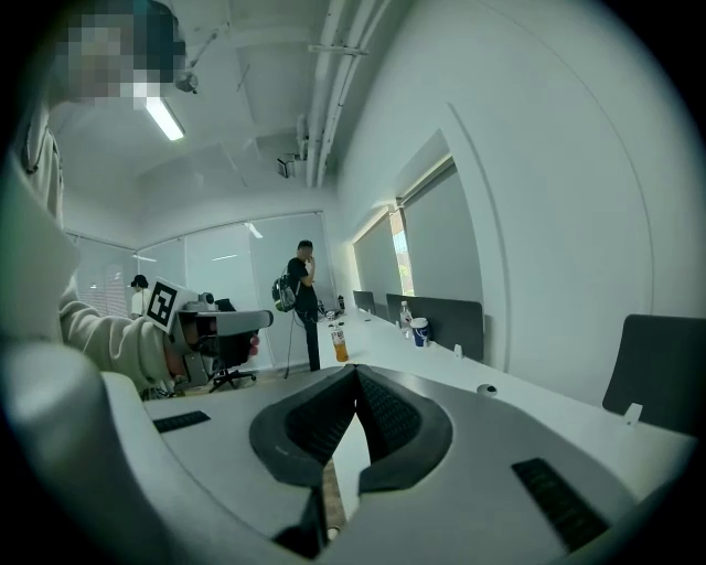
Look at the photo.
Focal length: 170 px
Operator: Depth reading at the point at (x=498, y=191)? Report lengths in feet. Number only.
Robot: 1.4
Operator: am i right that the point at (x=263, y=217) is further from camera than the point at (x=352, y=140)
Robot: yes
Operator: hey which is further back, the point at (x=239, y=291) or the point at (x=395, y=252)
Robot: point at (x=239, y=291)
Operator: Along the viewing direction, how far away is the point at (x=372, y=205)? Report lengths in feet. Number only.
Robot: 4.6
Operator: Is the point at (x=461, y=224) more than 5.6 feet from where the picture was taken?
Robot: no
